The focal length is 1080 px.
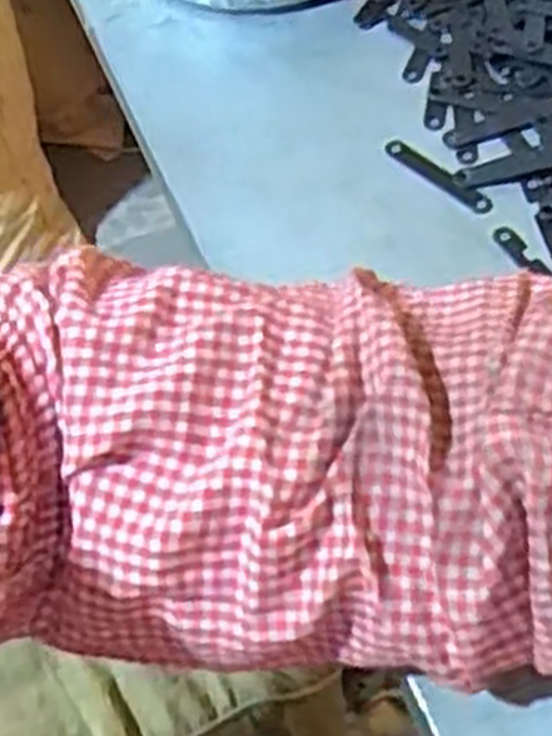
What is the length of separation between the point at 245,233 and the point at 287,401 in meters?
0.156

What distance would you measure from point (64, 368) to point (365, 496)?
8.8cm

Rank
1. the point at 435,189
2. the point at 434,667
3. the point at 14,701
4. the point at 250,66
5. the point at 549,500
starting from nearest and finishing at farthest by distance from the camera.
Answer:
the point at 549,500 < the point at 434,667 < the point at 435,189 < the point at 250,66 < the point at 14,701

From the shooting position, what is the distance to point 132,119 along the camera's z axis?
48.1cm

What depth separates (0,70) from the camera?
1.223m

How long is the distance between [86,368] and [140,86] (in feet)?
0.754

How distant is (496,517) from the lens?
0.903ft

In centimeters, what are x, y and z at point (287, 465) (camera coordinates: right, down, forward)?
(0.3, 2.4, 28.8)

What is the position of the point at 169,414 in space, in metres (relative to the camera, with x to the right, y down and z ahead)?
(-0.028, 0.012, 0.293)

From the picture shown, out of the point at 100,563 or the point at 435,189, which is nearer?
the point at 100,563

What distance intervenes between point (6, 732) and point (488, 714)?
26.8 centimetres

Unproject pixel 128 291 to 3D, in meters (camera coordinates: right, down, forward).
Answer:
(-0.043, -0.023, 0.315)

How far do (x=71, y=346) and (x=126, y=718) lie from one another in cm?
29.4

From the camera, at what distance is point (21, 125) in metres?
1.257

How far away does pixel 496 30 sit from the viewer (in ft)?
1.500

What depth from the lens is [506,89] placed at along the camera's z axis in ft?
1.453

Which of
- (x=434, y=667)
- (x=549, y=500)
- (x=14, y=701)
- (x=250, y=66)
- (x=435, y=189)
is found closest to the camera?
(x=549, y=500)

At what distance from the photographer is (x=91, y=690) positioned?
0.542m

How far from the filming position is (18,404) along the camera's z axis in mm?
298

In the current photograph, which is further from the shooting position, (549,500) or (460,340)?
(460,340)

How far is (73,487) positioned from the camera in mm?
299

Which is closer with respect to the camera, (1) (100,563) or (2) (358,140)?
(1) (100,563)

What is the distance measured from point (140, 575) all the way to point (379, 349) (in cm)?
8.7
